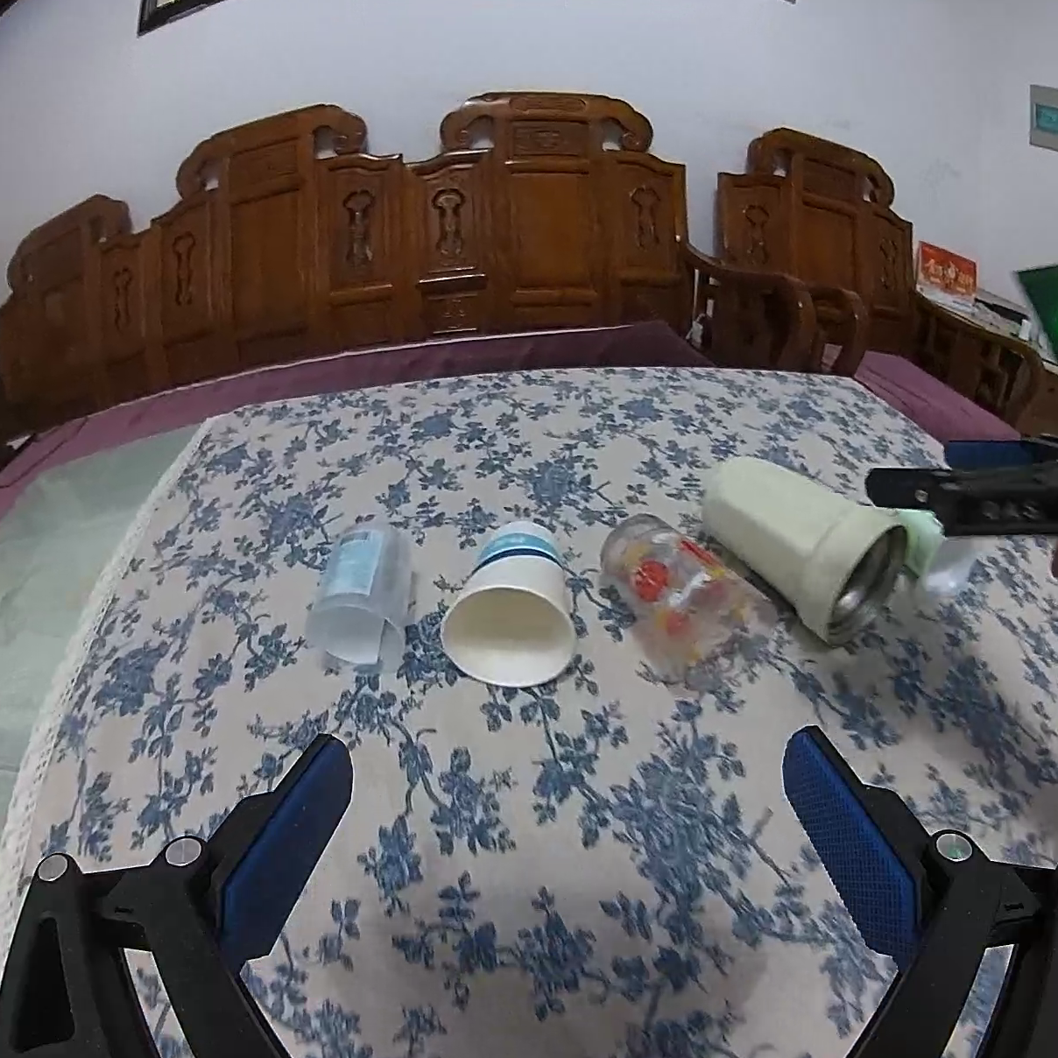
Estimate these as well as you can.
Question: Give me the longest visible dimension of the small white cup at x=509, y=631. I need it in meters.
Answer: 0.089

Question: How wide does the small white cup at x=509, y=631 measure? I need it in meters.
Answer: 0.064

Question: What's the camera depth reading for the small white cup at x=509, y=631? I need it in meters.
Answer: 0.286

